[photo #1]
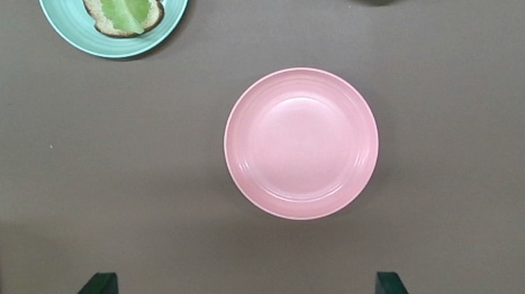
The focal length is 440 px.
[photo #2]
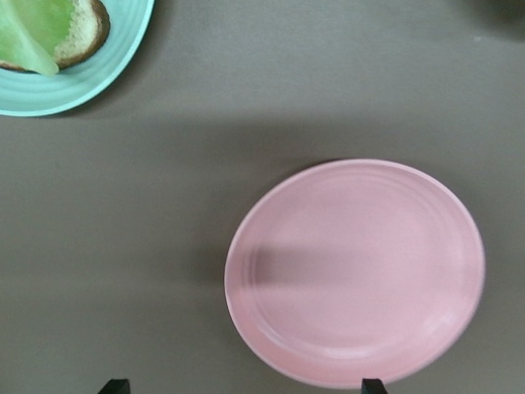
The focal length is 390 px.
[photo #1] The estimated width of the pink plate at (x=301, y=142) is 19.8 centimeters.
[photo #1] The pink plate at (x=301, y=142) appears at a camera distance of 58.4 centimeters.
